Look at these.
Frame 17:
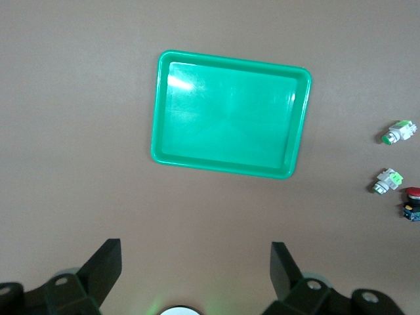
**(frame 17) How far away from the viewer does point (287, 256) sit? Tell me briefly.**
Maybe 13.2 centimeters.

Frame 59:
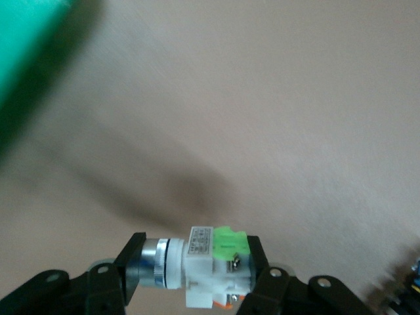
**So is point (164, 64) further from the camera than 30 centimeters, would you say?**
no

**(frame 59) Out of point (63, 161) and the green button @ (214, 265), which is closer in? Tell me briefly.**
The green button @ (214, 265) is in front.

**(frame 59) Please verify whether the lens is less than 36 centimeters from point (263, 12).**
yes

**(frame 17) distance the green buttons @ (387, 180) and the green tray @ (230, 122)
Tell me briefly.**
39.9 centimeters

